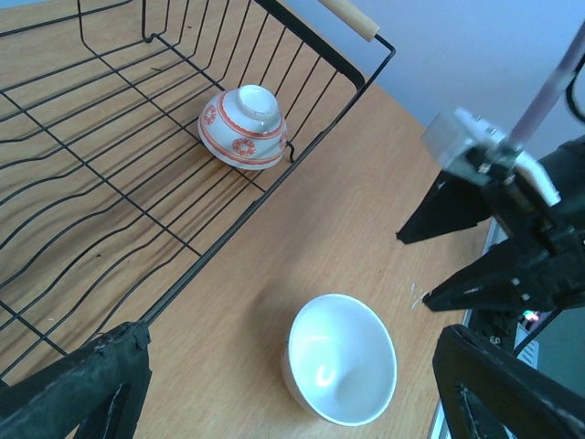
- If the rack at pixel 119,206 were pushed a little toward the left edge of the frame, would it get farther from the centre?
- yes
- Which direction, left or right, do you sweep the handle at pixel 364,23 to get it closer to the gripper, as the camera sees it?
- left
